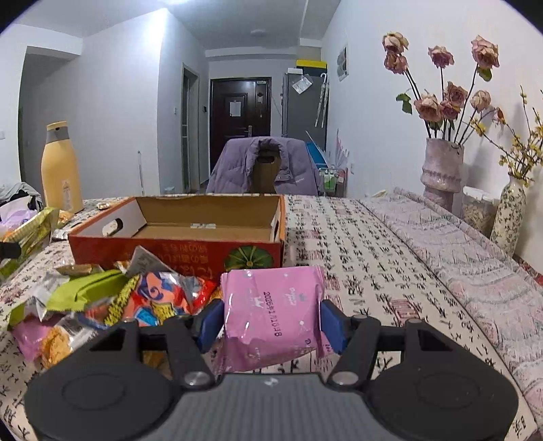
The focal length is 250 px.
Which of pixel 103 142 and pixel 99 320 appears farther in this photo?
pixel 103 142

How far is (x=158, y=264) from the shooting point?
257mm

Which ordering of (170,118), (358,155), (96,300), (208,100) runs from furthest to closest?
(208,100), (170,118), (358,155), (96,300)

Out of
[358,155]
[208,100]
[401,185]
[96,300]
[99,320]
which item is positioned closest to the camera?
[99,320]

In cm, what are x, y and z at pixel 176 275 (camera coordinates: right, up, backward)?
(-10.2, -3.2, -25.4)

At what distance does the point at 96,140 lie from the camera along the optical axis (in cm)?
241.0

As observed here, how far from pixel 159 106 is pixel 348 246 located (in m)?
2.94

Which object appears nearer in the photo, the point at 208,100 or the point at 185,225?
the point at 185,225

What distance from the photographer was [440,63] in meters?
0.37

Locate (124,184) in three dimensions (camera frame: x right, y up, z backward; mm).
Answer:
(-1816, 750, -2668)

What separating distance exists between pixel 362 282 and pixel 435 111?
0.46m

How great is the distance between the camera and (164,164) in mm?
2798

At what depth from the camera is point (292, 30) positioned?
275.7 centimetres

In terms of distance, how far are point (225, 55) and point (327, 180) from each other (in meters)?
3.65

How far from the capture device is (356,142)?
178.3 cm

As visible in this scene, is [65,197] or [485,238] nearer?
[485,238]

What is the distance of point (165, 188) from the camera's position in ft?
9.56

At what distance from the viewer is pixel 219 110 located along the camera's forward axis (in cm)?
426.7

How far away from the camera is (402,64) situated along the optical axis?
0.48m

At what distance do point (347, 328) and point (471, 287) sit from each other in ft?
1.12

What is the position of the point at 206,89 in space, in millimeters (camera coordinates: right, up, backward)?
(-1229, 2914, -3950)

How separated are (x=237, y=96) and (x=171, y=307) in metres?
4.92

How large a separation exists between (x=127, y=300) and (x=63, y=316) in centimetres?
11.7
